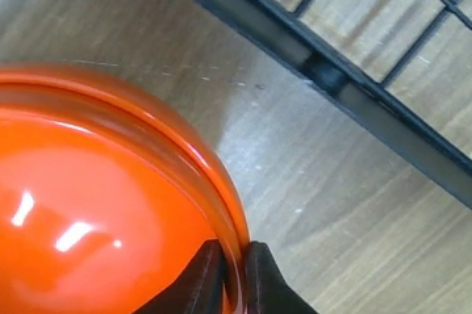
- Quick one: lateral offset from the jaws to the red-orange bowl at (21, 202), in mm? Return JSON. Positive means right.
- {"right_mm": -69}
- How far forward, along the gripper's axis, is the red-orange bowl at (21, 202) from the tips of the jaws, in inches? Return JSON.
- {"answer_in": 0.8}
